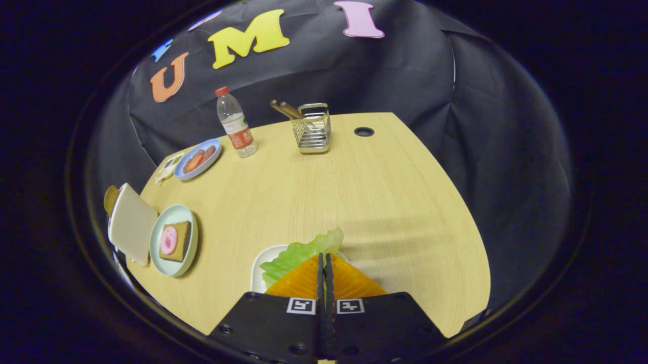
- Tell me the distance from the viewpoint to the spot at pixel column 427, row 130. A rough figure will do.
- About 0.65 meters.
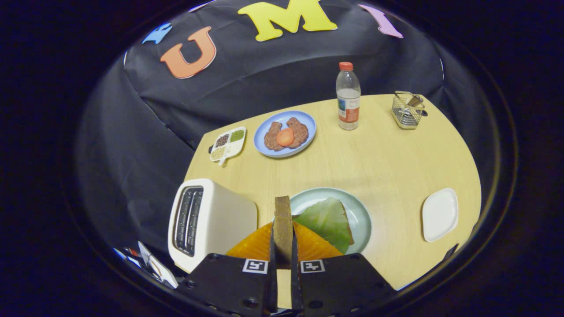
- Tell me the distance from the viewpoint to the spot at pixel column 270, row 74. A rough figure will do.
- About 0.52 meters.
